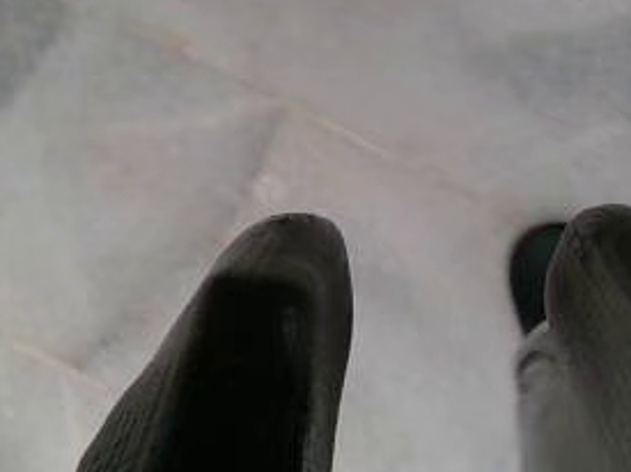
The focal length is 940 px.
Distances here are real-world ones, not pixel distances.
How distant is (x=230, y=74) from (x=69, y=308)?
8.32 inches

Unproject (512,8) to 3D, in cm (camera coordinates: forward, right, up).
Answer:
(62.3, 13.5, 15.7)

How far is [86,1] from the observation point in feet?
2.25

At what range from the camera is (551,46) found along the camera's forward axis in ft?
2.03

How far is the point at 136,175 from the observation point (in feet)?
2.26

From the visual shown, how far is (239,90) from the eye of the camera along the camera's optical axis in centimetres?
66.8

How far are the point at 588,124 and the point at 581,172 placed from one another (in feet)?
0.11

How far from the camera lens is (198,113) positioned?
2.216 ft

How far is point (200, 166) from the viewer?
0.68 meters

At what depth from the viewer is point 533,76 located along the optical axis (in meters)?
0.62

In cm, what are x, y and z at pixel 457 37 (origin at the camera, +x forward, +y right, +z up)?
(63.3, 9.8, 13.7)

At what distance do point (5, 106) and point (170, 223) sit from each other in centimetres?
15.4

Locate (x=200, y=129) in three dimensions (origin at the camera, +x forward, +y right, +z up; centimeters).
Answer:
(67.6, -8.2, 7.7)

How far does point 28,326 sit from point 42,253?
56 mm

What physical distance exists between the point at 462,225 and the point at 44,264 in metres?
0.31

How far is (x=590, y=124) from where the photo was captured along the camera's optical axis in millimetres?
619

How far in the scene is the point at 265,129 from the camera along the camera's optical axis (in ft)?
2.19
